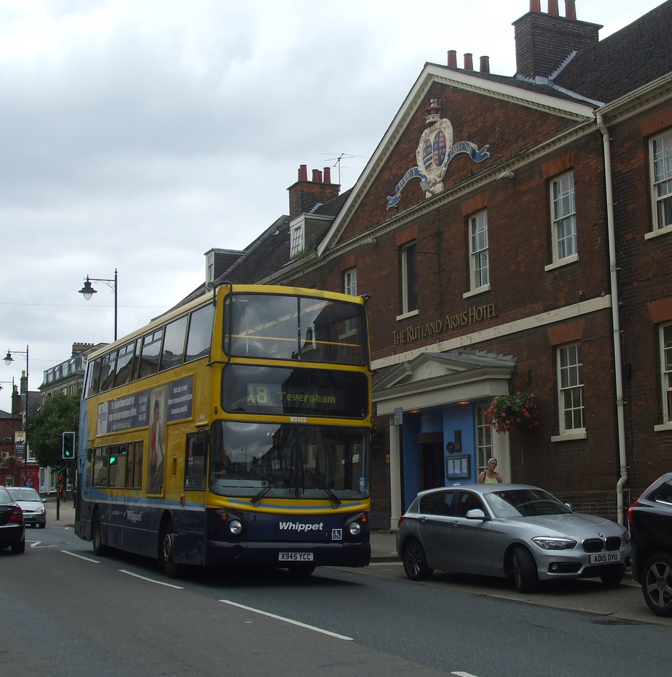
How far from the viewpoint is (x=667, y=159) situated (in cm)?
1716

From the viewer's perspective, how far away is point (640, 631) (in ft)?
31.0

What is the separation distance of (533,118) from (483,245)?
10.5ft

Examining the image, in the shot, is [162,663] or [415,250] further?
[415,250]

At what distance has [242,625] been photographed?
978 centimetres

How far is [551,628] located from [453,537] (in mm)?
4376

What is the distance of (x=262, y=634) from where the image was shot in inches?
362

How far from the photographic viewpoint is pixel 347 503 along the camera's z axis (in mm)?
13903

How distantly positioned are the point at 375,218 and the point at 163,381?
12.0m

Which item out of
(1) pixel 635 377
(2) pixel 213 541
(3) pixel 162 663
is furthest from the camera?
(1) pixel 635 377

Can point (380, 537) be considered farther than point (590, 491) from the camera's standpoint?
Yes

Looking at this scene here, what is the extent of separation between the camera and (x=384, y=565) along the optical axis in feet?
59.5

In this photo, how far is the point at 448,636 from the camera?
9.13 metres

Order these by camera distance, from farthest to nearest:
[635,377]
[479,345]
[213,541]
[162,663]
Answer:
[479,345]
[635,377]
[213,541]
[162,663]

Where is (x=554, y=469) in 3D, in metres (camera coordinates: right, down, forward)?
(4.40, 2.63, 19.04)

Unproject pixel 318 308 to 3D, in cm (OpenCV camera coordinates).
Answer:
(-27, -45, 1428)

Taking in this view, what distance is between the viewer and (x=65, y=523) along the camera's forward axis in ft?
130

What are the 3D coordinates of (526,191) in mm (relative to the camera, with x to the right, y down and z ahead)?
(4108, -3161, 20404)

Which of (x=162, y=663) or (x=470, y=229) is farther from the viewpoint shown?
(x=470, y=229)

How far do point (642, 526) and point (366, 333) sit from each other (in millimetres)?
5250

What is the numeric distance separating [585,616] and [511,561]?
7.77ft

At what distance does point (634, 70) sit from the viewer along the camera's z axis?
1915cm

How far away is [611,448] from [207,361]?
27.1 ft
